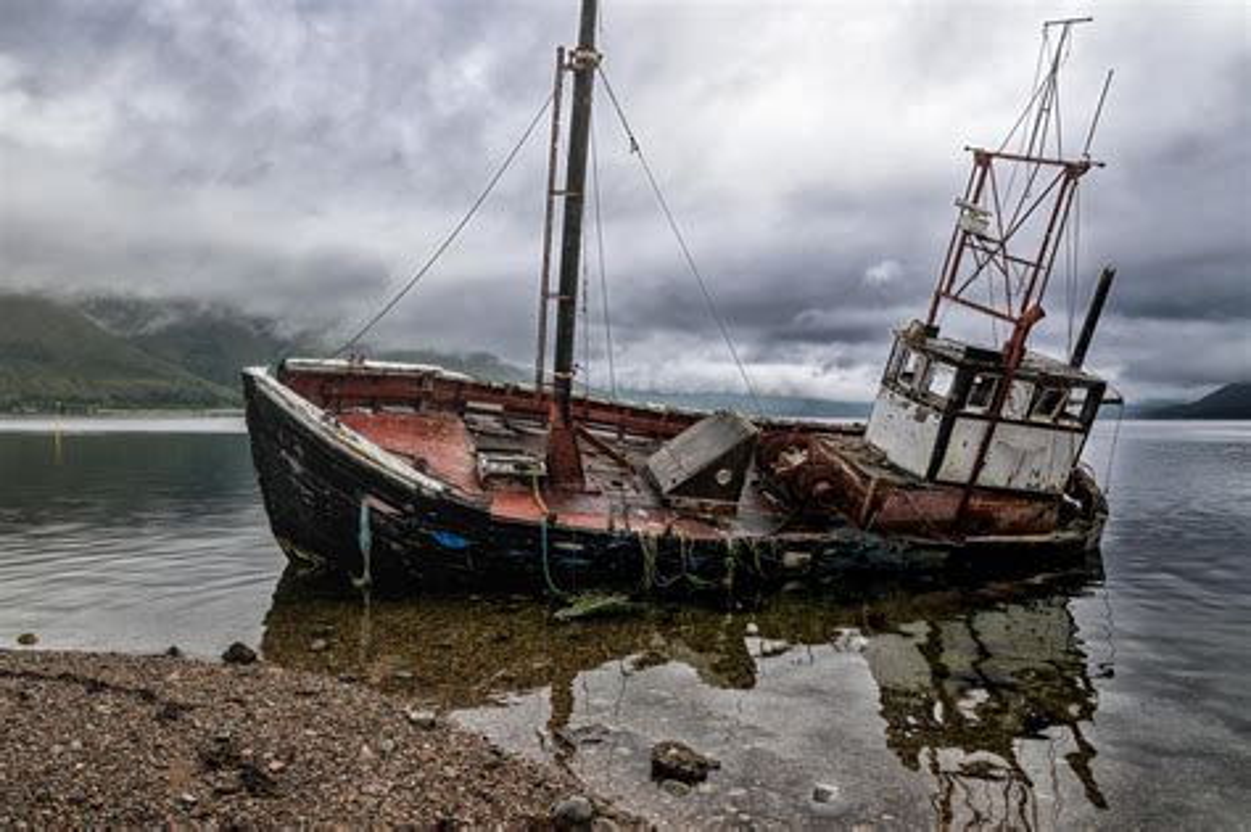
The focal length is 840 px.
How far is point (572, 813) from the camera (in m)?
7.160
